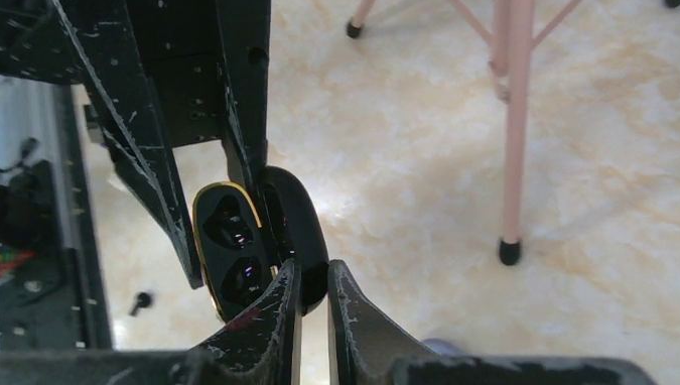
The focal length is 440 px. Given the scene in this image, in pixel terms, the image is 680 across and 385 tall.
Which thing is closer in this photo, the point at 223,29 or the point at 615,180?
the point at 223,29

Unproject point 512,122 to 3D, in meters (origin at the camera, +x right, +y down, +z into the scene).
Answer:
(0.121, -0.049, 0.311)

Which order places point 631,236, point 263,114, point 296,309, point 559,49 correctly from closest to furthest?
point 296,309
point 263,114
point 631,236
point 559,49

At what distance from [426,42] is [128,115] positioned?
0.420 m

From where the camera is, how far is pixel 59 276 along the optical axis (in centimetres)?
51.0

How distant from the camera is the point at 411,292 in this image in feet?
1.326

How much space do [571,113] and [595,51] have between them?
0.075 metres

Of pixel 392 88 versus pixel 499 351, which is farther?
pixel 392 88

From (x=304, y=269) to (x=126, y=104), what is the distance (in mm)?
85

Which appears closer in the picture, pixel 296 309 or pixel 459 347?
pixel 296 309

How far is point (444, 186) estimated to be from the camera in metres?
0.435

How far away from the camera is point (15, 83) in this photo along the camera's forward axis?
685mm

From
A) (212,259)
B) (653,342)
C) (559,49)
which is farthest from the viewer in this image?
(559,49)

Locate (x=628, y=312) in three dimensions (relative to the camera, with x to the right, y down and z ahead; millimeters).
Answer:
(234, 98, 352)

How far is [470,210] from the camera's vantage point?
16.51 inches

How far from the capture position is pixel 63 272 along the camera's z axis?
515 mm

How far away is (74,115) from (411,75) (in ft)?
1.620

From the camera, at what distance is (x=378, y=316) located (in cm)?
9.5

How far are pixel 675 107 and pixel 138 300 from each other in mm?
569

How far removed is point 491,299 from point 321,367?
16.6 centimetres

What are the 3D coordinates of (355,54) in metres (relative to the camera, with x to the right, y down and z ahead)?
(0.018, -0.163, 0.527)

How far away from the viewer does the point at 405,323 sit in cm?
39.5

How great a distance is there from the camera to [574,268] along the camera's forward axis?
0.376m
